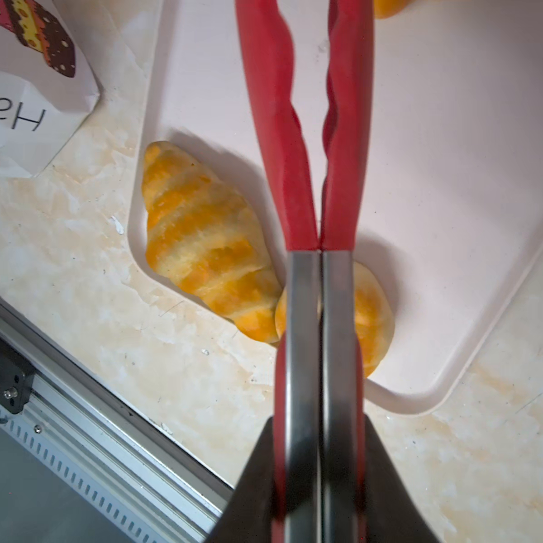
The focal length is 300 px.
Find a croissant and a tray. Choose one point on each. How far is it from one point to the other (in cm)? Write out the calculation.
Croissant: pixel (205, 236), depth ≈ 19.0 cm
Tray: pixel (509, 83), depth ≈ 16.9 cm
Difference across the image ≈ 19.2 cm
Depth difference = 19.0 − 16.9 = 2.1 cm
Straight-line distance = √(difference across the image² + depth difference²) = √(19.2² + 2.1²) = 19.3 cm
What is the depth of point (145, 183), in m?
0.206
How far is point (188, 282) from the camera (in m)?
0.199
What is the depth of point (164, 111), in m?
0.226
